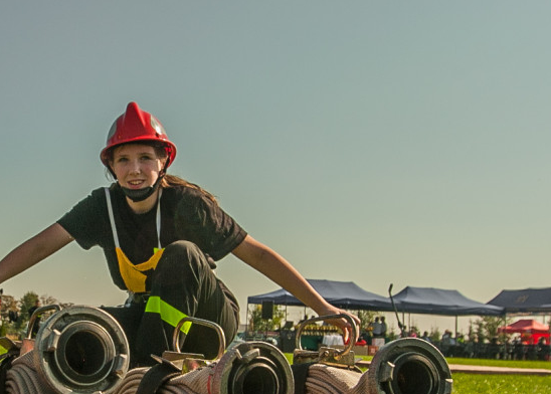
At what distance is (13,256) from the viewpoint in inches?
116

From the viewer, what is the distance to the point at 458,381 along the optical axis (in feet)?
33.7

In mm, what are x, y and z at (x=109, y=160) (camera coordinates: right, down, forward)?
(-761, -166, 3408)

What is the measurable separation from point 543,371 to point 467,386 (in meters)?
7.54

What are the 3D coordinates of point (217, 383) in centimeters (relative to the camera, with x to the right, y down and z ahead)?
(-12, 40, 157)

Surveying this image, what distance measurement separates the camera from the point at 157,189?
339cm

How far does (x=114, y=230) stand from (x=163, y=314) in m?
0.78

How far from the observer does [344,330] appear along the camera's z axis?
224 cm

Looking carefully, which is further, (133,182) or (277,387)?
(133,182)

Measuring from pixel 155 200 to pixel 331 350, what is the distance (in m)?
1.58

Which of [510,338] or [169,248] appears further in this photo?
[510,338]

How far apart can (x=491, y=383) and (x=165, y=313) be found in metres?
8.33

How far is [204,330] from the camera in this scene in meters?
3.10

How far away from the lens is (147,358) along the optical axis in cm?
274

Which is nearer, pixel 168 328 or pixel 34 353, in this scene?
pixel 34 353

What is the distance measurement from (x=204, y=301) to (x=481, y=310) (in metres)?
38.0

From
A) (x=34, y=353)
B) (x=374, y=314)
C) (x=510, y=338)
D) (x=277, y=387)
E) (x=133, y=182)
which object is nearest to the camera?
(x=34, y=353)

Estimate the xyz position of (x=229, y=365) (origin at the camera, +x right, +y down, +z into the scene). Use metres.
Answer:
(-0.10, 0.36, 1.57)

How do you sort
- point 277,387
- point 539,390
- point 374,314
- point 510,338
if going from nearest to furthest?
point 277,387, point 539,390, point 374,314, point 510,338

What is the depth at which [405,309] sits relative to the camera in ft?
128

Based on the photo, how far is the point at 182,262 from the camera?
2811 millimetres

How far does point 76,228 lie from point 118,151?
0.39 meters

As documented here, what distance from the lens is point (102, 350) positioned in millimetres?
1455
